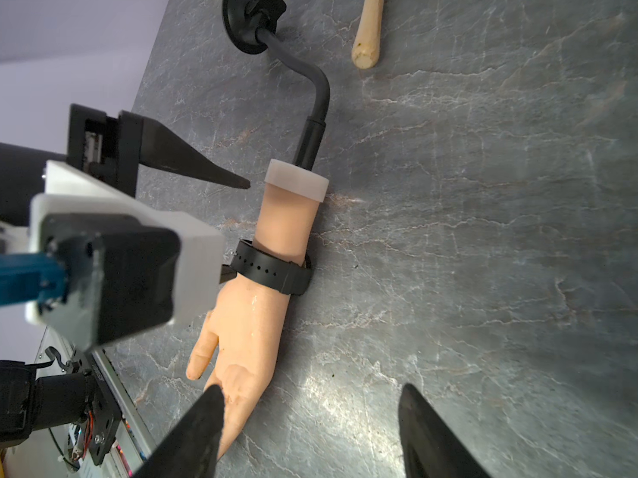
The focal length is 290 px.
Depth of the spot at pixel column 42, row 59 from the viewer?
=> Maybe 0.49 m.
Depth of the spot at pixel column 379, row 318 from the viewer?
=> Maybe 0.20 m.
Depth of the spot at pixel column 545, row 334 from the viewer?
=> Maybe 0.15 m.
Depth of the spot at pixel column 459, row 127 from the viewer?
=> Maybe 0.20 m.
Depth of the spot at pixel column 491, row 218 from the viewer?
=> Maybe 0.18 m.
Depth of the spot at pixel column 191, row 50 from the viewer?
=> Maybe 0.46 m.
